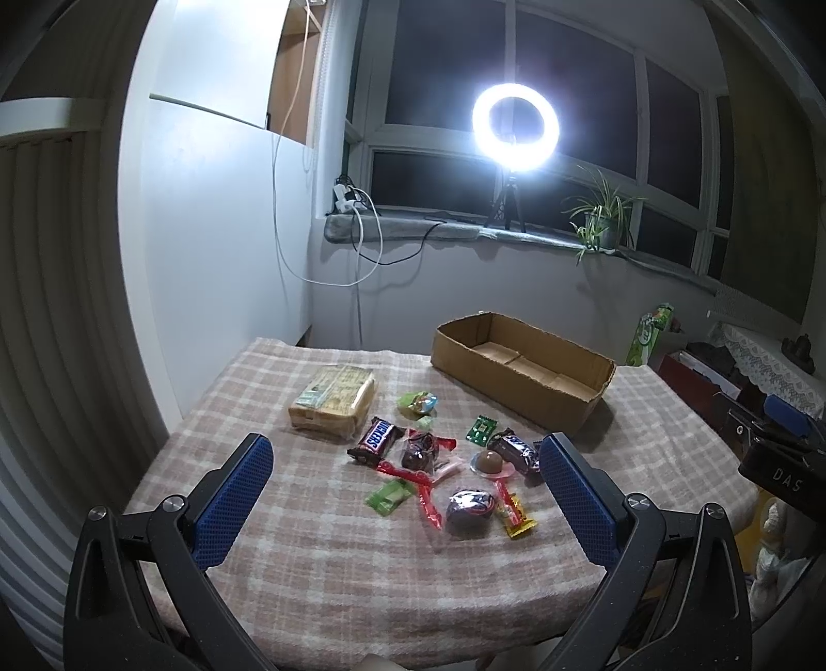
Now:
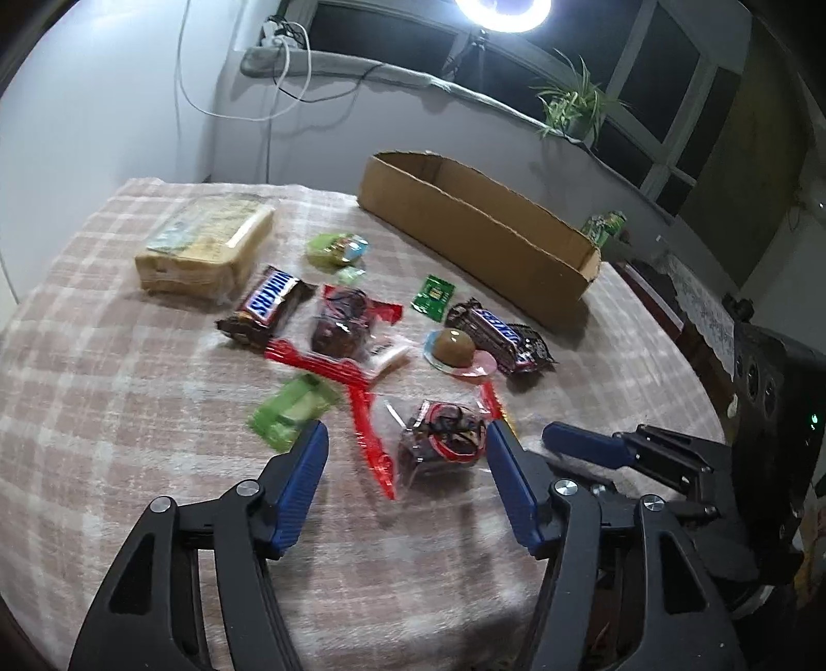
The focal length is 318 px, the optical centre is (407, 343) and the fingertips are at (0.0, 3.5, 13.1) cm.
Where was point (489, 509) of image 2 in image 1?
[499, 549]
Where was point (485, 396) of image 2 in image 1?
[499, 487]
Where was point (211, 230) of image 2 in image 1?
[338, 395]
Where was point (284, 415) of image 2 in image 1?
[387, 498]
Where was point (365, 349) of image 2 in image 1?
[432, 466]
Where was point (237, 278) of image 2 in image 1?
[357, 425]
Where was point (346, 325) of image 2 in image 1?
[421, 453]
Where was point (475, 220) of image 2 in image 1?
[507, 373]
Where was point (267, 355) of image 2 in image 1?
[377, 469]
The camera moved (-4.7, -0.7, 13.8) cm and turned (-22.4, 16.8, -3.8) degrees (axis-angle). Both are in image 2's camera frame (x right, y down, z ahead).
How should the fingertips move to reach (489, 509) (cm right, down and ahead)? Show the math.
In image 1: (499, 549)
Lens distortion: too large to triangulate
Depth by eye ≈ 14.1 cm
Right of the camera ≈ 4.2 cm
Down from the camera ≈ 8.3 cm
Offset = (right, down, depth) − fingertips = (4.2, 8.3, 14.1) − (0.0, 3.5, 13.1) = (4.2, 4.8, 1.0) cm
Between the fingers? no
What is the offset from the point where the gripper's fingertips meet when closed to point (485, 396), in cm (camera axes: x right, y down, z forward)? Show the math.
In image 1: (499, 487)
Lens distortion: too large to triangulate
Depth by eye ≈ 16.4 cm
Right of the camera ≈ 4.2 cm
Down from the camera ≈ 2.8 cm
Offset = (right, down, depth) − fingertips = (4.2, 2.8, 16.4) − (0.0, 3.5, 13.1) = (4.2, -0.7, 3.3) cm
Between the fingers? no
